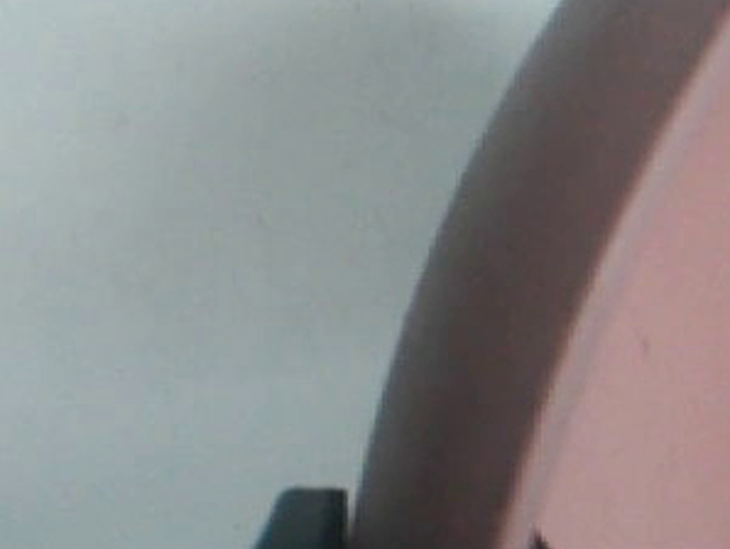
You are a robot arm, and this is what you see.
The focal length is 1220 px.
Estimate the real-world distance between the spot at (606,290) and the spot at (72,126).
~192 mm
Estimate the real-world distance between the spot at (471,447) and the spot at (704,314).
~68 mm
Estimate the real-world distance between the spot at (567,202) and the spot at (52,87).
~185 mm
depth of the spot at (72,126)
Its depth is about 254 mm.
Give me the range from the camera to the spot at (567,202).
It's roughly 85 mm from the lens.
